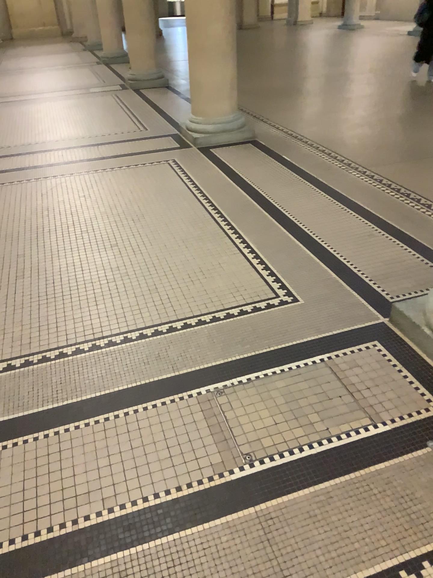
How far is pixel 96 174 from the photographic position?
15.3 feet

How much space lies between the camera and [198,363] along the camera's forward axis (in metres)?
2.23

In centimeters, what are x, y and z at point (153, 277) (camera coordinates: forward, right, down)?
(294, -38, -3)

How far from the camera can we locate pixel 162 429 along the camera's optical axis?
191 cm

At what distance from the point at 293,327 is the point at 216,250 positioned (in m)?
0.97

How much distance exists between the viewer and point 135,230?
139 inches

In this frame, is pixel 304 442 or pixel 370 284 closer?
pixel 304 442

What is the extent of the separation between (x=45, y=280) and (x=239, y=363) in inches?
57.4

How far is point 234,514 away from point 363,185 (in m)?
3.21

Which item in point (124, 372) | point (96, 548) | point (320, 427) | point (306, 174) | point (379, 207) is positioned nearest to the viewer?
point (96, 548)

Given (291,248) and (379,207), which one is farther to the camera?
(379,207)

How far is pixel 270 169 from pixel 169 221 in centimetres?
141

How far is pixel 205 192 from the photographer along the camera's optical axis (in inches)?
163

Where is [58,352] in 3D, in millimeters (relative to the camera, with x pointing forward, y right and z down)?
(2357, -774, 343)

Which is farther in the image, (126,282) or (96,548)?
(126,282)

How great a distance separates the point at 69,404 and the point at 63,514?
52 centimetres

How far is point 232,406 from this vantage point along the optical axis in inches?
78.8

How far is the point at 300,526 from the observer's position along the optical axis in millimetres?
1537

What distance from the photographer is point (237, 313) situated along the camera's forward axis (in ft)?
8.44

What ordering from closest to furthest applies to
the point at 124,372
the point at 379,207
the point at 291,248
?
the point at 124,372, the point at 291,248, the point at 379,207

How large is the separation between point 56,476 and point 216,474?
23.0 inches

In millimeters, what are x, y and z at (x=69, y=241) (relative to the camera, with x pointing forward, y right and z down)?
(3438, -1048, -296)

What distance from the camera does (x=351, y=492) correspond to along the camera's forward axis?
163 centimetres
